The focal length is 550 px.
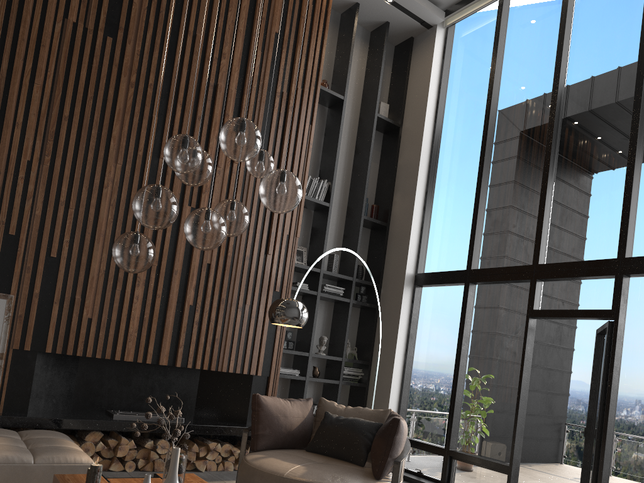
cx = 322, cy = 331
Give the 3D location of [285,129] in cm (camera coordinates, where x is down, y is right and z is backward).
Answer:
(-224, -41, -614)

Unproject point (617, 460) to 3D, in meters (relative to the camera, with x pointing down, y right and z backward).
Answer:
(1.12, 2.57, -4.77)

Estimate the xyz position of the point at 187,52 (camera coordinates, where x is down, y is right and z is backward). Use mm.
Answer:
(-2759, -1336, -5451)

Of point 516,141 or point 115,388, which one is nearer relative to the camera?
point 115,388

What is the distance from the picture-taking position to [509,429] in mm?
5687

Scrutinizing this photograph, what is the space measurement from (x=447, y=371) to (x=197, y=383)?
9.47ft

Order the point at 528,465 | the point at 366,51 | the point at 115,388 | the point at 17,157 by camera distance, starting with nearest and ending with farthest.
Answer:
the point at 17,157
the point at 115,388
the point at 366,51
the point at 528,465

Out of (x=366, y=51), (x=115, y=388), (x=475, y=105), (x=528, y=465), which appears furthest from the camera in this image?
(x=528, y=465)

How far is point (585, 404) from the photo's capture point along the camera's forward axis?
72.4 ft

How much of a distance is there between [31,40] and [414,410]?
17.8ft

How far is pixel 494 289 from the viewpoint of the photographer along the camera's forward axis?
6.09m

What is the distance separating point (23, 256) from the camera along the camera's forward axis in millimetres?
4713

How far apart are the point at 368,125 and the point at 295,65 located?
54.5 inches

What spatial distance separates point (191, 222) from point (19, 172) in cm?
261

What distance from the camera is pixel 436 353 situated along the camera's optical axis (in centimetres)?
666

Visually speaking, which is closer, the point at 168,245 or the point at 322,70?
the point at 168,245

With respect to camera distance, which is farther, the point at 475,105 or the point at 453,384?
the point at 475,105

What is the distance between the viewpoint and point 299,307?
14.0 feet

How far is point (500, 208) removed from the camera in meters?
6.19

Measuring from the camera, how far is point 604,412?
16.1 feet

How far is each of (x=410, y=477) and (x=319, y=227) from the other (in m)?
3.20

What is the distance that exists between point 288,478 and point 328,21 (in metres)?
5.26

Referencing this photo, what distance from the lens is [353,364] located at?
24.4ft
